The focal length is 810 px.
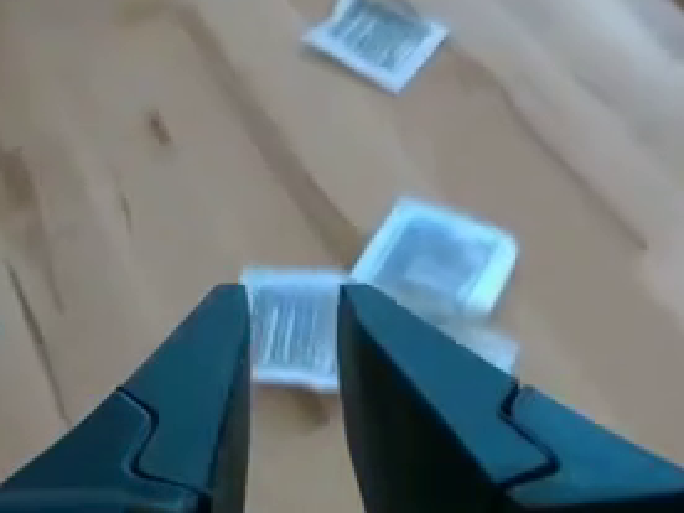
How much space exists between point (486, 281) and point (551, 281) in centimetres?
2.9

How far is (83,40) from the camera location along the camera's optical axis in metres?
0.385

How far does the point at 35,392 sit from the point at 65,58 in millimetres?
173

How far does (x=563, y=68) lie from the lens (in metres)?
0.385

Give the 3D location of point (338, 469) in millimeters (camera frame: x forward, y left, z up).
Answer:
(287, 3, -73)

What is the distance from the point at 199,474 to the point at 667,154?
0.340 meters

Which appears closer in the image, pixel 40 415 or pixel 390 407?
pixel 390 407

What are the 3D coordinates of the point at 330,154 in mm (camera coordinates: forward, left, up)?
(355, 6, 45)

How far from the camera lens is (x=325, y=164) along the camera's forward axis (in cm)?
35.2

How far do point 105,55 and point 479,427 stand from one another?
1.157ft

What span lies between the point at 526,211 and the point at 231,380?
0.281m

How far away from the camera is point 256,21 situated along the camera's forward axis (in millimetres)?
396

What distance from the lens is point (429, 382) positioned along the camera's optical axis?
81 mm

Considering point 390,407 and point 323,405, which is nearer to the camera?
point 390,407

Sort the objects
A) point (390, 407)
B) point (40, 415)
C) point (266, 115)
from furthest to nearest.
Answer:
point (266, 115)
point (40, 415)
point (390, 407)

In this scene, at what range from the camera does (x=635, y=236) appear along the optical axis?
0.340 m

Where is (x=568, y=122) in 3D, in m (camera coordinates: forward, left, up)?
(0.369, -0.098, 0.060)

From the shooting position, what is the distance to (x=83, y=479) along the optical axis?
59mm

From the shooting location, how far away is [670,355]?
0.315 m

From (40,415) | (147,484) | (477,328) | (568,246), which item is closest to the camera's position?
(147,484)

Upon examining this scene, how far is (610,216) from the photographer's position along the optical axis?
344 millimetres

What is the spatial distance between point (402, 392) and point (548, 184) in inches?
11.15

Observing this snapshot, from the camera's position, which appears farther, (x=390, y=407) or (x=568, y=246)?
(x=568, y=246)
